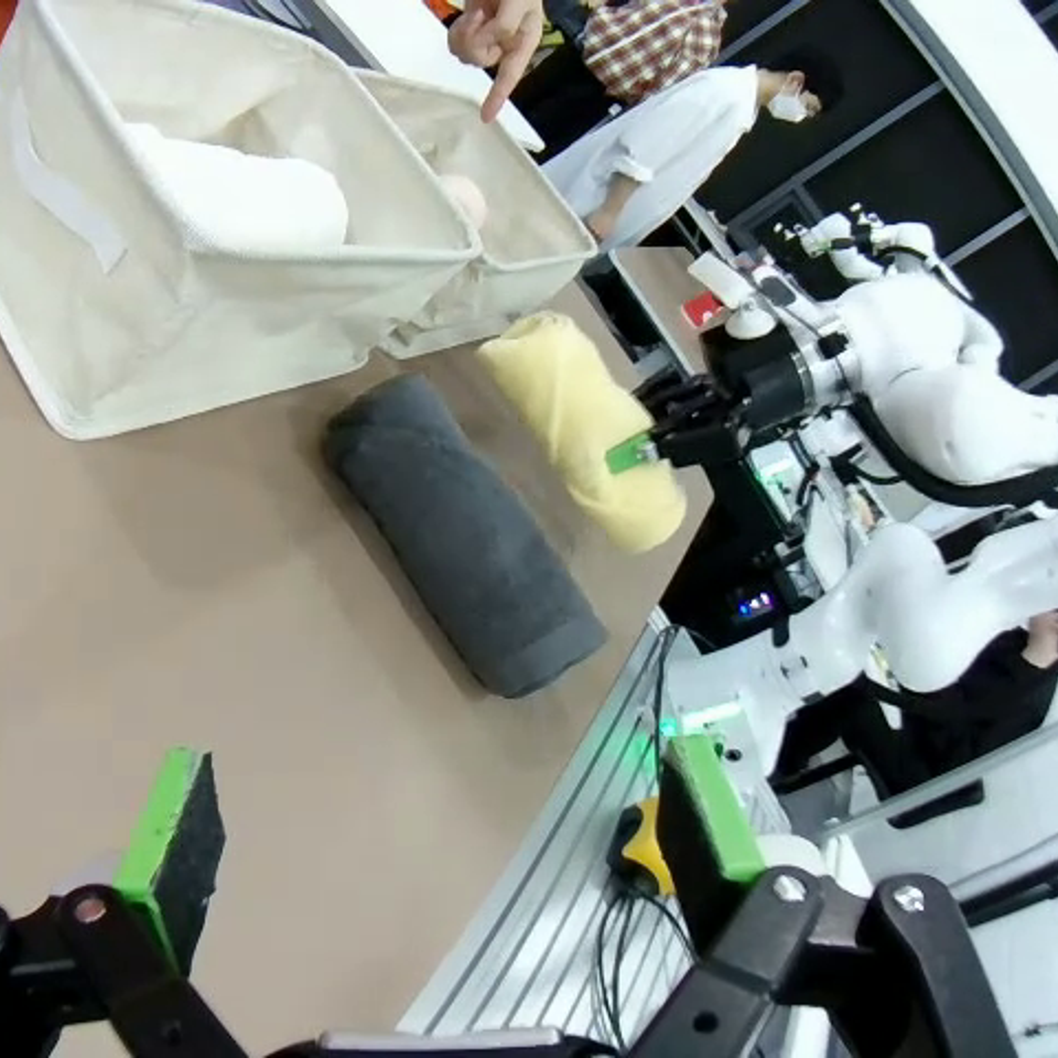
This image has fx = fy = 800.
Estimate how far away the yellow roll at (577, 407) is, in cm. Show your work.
Real span ≈ 21.8 cm
Opposite edges: (520, 321), (666, 539)
Span in the image = √((666 − 520)² + (539 − 321)²) = 262 px
Distance = focal length × real span / span in the image = 800 × 21.8 / 262 = 66.6 cm
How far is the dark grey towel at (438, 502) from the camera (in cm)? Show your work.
Real span ≈ 20.4 cm
Opposite edges: (365, 394), (556, 675)
Span in the image = √((556 − 365)² + (675 − 394)²) = 340 px
Distance = focal length × real span / span in the image = 800 × 20.4 / 340 = 48.0 cm
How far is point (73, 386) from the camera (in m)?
0.363
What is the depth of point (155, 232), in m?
0.308
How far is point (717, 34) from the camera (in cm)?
279.0
